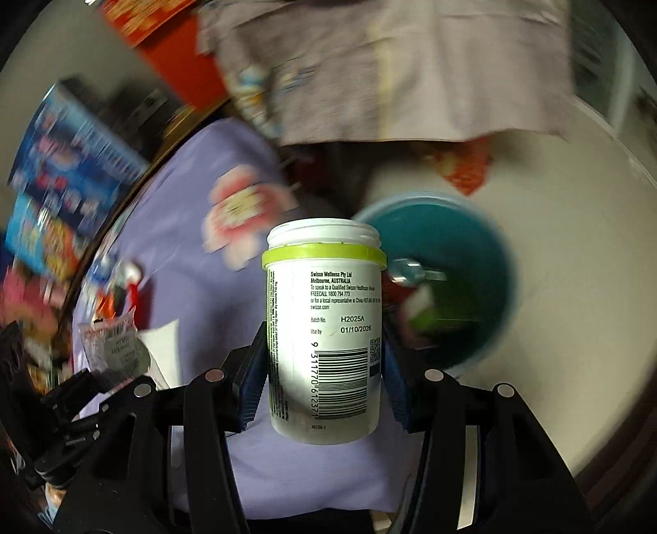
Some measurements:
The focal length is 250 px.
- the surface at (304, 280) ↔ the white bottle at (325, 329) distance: 0.7 inches
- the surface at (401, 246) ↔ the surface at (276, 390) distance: 13.1 inches
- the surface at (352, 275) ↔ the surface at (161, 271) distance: 15.9 inches
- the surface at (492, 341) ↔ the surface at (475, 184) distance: 26.3 inches
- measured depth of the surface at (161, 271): 14.6 inches
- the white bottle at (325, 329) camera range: 3.4 inches
